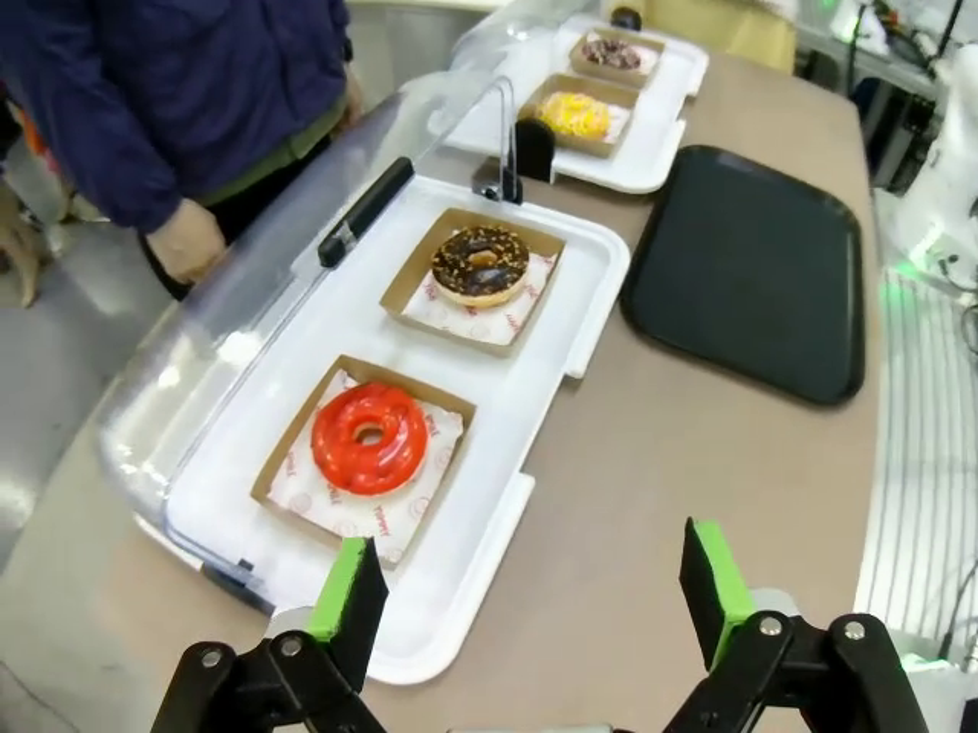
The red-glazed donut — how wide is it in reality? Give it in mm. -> It measures about 89 mm.
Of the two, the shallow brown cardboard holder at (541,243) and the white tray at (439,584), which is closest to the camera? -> The white tray is in front.
